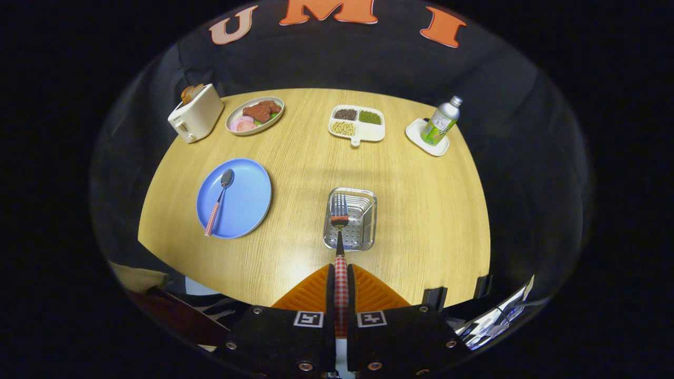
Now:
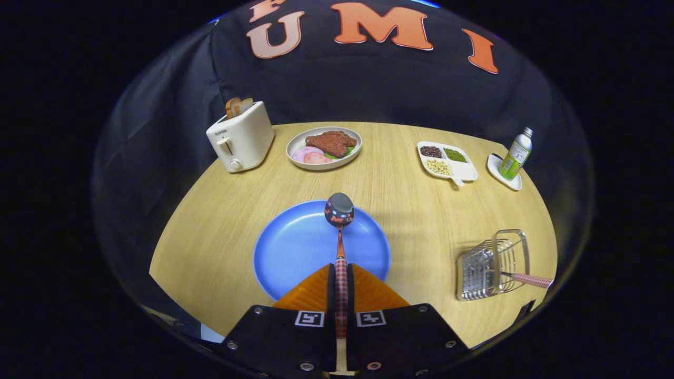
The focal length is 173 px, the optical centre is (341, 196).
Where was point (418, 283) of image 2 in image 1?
[293, 220]
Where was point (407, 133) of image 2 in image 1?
[335, 98]
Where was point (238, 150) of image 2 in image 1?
[191, 128]
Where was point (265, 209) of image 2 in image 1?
[208, 169]
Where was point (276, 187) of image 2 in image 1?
[216, 151]
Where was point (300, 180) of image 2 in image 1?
[233, 144]
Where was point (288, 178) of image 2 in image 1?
[226, 143]
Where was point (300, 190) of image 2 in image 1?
[231, 152]
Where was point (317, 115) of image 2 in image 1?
[263, 82]
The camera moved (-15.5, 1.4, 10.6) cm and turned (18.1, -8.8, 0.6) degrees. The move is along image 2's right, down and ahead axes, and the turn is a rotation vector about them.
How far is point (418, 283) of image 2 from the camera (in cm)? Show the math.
Same point in image 1: (293, 220)
Lens distortion: too large to triangulate
Depth by eye ≈ 20.1 cm
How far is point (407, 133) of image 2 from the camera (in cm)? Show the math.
Same point in image 1: (335, 98)
Lens distortion: too large to triangulate
Depth by eye ≈ 50.8 cm
